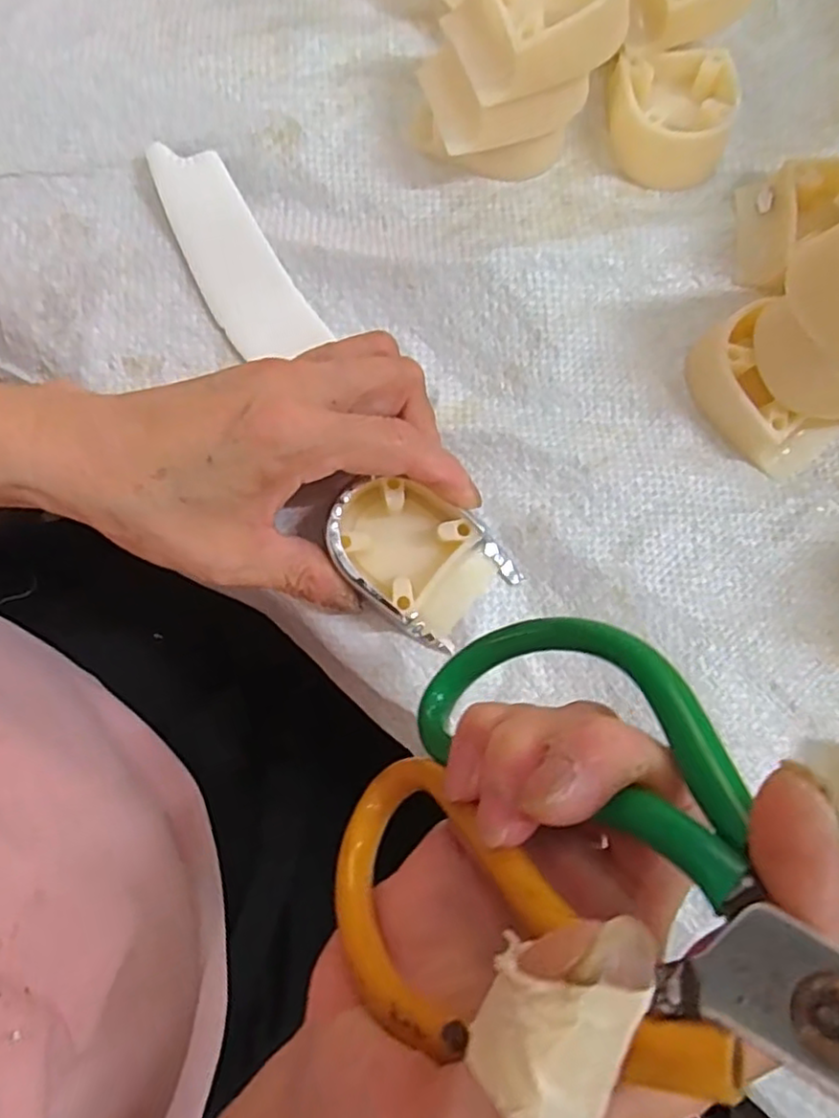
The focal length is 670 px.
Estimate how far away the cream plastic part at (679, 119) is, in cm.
27.5
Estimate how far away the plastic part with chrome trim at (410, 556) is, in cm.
24.3
